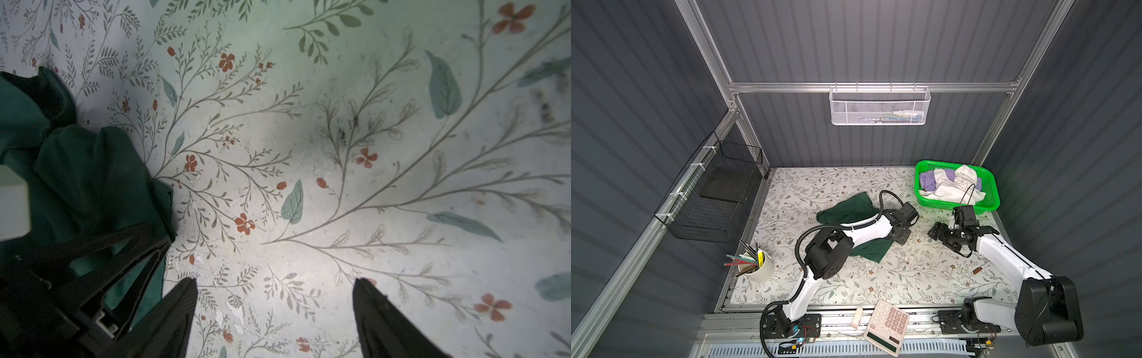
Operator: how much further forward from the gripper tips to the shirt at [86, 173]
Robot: Roughly 0.124 m ahead of the tips.
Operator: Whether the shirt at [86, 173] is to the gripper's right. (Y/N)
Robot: N.
